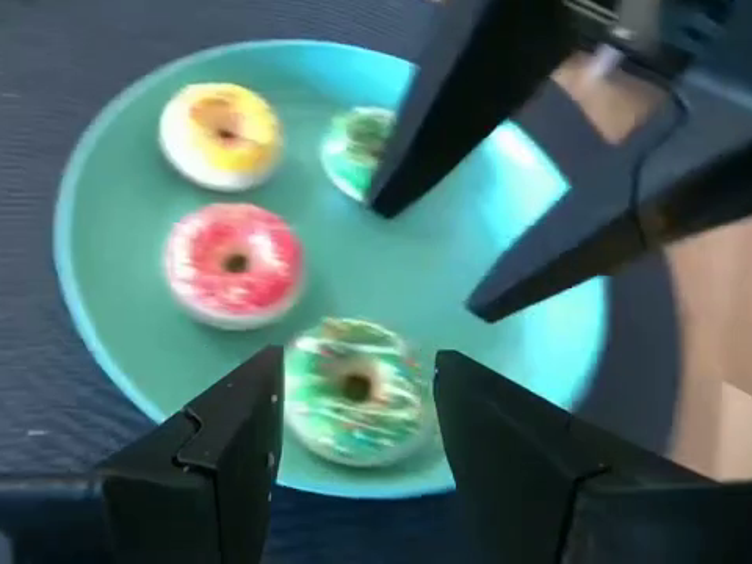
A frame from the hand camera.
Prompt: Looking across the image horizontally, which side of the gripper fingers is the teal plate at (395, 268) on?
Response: right

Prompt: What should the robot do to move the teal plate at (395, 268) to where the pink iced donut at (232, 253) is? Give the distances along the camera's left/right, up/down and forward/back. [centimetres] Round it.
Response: 6 centimetres left, 0 centimetres up, 3 centimetres back

